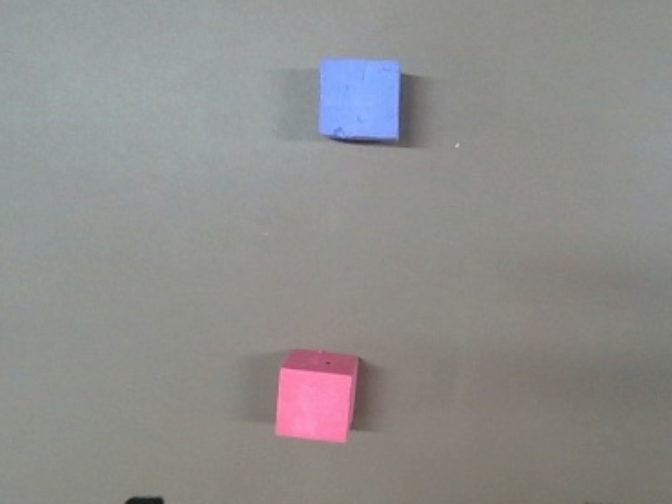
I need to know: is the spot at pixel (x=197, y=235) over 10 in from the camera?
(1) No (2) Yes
(2) Yes
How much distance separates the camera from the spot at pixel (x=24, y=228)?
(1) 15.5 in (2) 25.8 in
(2) 25.8 in
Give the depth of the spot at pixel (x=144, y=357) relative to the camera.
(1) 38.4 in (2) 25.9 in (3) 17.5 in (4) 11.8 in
(2) 25.9 in
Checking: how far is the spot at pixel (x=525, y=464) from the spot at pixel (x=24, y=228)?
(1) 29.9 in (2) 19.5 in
(2) 19.5 in
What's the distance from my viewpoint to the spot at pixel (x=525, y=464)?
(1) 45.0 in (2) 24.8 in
(2) 24.8 in
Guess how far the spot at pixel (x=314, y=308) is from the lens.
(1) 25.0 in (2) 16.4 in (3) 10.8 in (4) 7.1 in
(1) 25.0 in
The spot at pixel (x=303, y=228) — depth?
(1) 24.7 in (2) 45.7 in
(1) 24.7 in
